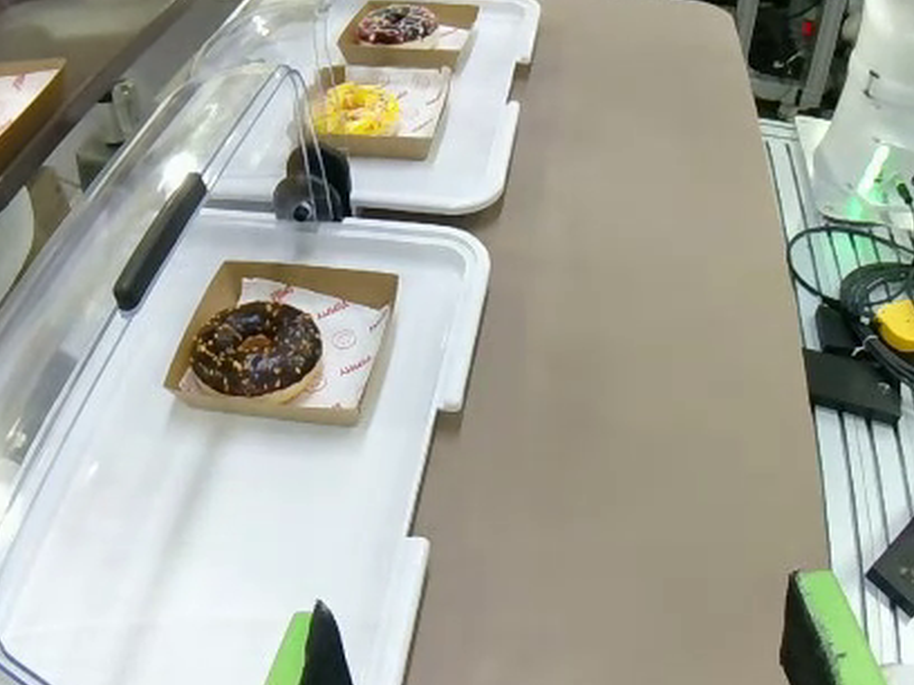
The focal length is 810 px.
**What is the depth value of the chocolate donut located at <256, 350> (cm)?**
54.9 cm

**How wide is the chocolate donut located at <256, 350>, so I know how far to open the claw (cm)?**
9.1 cm

